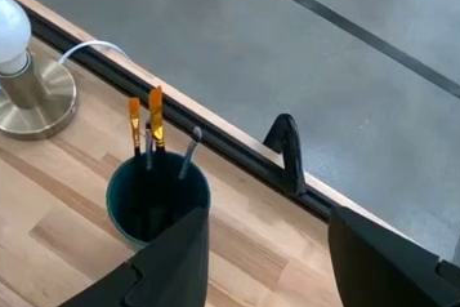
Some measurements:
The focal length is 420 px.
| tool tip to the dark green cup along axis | 226 millimeters |
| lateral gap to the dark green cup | left by 83 millimeters |
